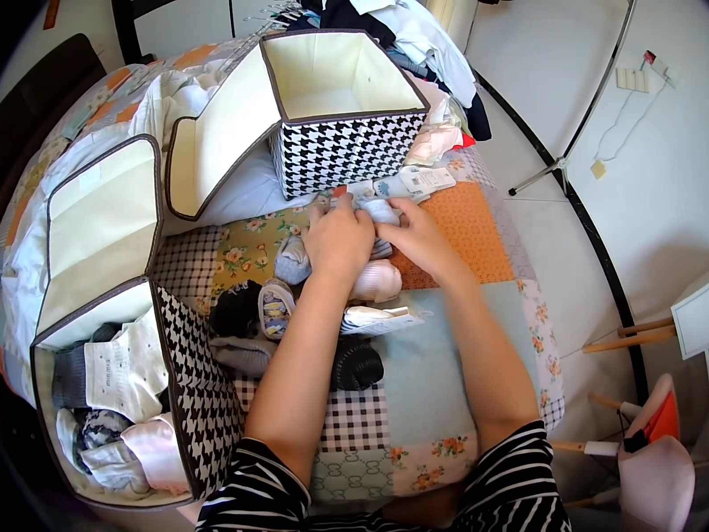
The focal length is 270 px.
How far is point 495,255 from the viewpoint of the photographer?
386 mm

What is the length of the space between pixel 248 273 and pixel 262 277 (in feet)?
0.08

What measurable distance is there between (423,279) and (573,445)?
0.78 meters

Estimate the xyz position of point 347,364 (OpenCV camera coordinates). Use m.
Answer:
(-0.008, 0.101, 0.267)

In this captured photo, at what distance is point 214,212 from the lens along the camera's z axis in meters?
0.36

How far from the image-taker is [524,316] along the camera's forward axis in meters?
0.34

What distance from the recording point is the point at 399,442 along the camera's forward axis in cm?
26.7

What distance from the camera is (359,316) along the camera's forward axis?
0.910 ft

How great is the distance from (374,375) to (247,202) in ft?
1.00

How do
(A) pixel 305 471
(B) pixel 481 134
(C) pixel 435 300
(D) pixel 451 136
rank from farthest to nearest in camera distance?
(B) pixel 481 134, (D) pixel 451 136, (C) pixel 435 300, (A) pixel 305 471

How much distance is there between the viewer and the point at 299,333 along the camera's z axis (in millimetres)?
265

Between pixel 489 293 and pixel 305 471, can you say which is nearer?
pixel 305 471

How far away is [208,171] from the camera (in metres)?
0.34

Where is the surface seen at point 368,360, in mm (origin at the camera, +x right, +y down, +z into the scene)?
(14, 101, 278)

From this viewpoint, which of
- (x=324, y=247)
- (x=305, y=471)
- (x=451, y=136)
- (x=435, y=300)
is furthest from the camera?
(x=451, y=136)

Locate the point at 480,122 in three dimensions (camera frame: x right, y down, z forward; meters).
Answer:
(0.411, -0.477, 0.738)

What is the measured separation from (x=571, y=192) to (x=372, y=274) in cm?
152.7

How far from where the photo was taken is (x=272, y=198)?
0.41m

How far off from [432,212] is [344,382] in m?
0.30

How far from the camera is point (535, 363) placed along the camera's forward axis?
1.002ft

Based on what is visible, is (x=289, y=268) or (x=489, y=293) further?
(x=489, y=293)

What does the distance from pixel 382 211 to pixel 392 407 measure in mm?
246
